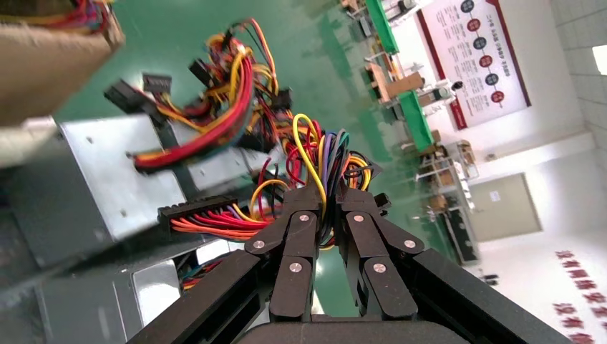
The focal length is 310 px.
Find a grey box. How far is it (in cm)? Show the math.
Position in the image: (85, 202)
Edges: (63, 124), (115, 242)
Size in pixels = sqrt((115 - 63)^2 + (242 - 124)^2) = 129 px
Physical size: about 8.3 cm
Depth = focal length * physical size / size in pixels = 310 * 8.3 / 129 = 19.9 cm
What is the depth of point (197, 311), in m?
0.07
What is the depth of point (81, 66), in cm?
26.0
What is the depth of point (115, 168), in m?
0.22
